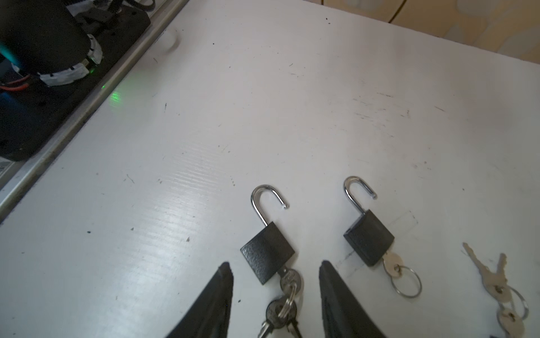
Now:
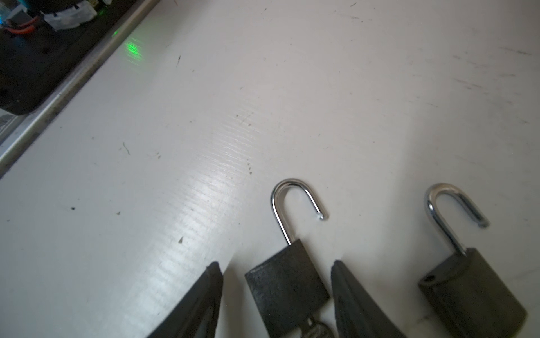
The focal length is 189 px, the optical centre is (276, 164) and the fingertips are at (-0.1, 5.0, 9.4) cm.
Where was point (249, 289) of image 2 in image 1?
[244, 257]
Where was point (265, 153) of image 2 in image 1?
[242, 170]
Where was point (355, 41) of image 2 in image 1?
[295, 90]
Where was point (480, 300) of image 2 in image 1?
[372, 235]
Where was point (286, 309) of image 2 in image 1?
[269, 263]
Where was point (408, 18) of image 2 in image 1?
[326, 74]
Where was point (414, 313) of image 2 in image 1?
[343, 253]
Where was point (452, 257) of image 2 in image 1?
[359, 217]
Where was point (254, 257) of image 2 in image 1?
[244, 239]
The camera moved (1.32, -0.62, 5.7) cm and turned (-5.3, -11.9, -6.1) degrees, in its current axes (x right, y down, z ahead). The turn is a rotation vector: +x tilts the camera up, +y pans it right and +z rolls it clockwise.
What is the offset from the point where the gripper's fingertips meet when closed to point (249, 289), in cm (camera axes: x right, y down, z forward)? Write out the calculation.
Match in image 1: (244, 257)
Lens distortion: small
Without the rotation = (244, 257) rotated by (5.3, 11.9, 6.1) degrees = (276, 233)
Parallax in y = 233 - 289 = -56 px
Pixels from centre = 233 - 164 = 69 px
Depth = (focal length * move down - pixels from centre * move ahead) / parallax = (189 * (-0.62) - 69 * 5.7) / (-56) = (-117.18 - 393.3) / (-56) = -510.48 / (-56) = 9.1 cm
Right of the camera: about -1.3 cm
Down from the camera: about 5.6 cm
Offset = (right, down, depth) - fingertips = (-1.3, 5.6, 9.1) - (-0.1, 5.0, 9.4) = (-1.2, 0.6, -0.3) cm
Would the fingertips close on that exact spot? yes
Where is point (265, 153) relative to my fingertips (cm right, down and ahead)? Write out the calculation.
Match in image 1: (242, 170)
Lens distortion: small
Without the rotation = (242, 170) rotated by (5.3, 11.9, 6.1) degrees = (282, 151)
Parallax in x = 282 - 265 = 17 px
Pixels from centre = 282 - 276 = 6 px
Depth = (focal length * move right - pixels from centre * move ahead) / parallax = (189 * 1.32 - 6 * 5.7) / 17 = (249.48 - 34.2) / 17 = 215.28 / 17 = 12.7 cm
Right of the camera = (x - centre x) * depth / focal length = (265 - 276) * 12.7 / 189 = -0.7 cm
Down from the camera = (y - centre y) * depth / focal length = (153 - 164) * 12.7 / 189 = -0.7 cm
Offset = (right, down, depth) - fingertips = (-0.7, -0.7, 12.7) - (-0.1, 5.0, 9.4) = (-0.6, -5.7, 3.3) cm
Would the fingertips close on that exact spot? no
